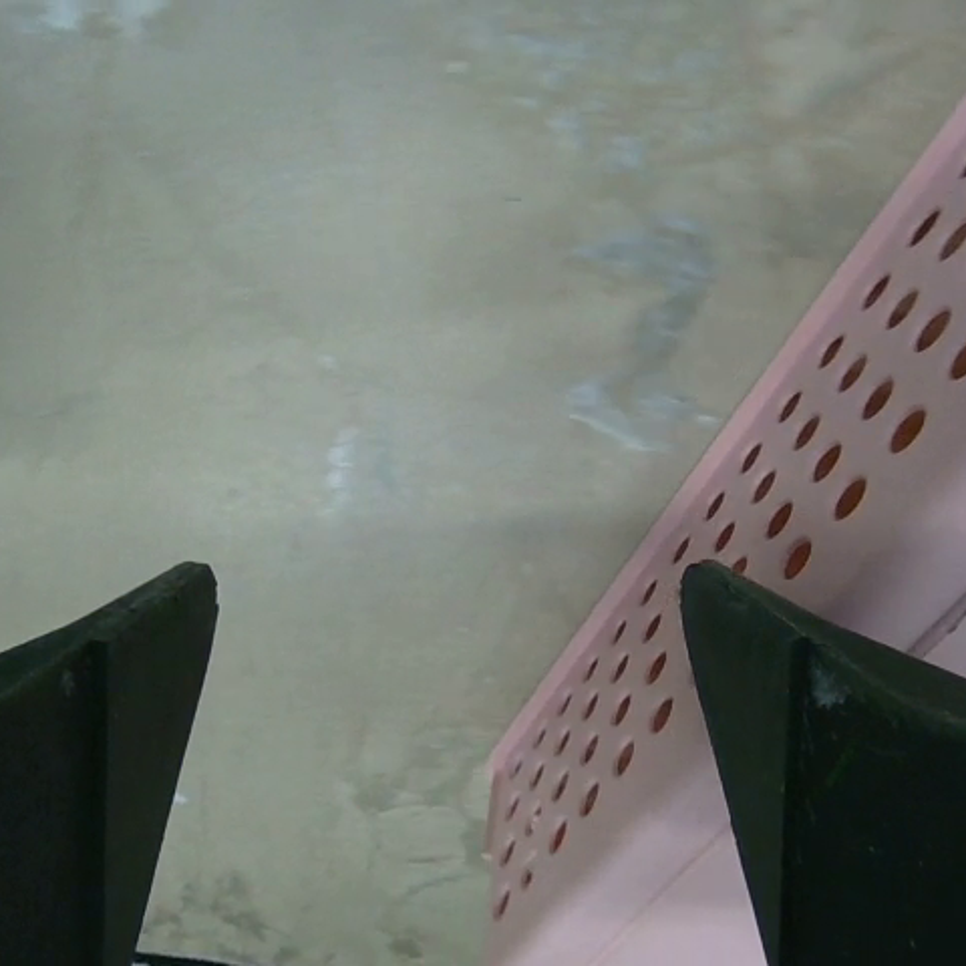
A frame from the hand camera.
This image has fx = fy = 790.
Is the pink basket at 894,473 within 2 in of the gripper's line of approach? Answer: No
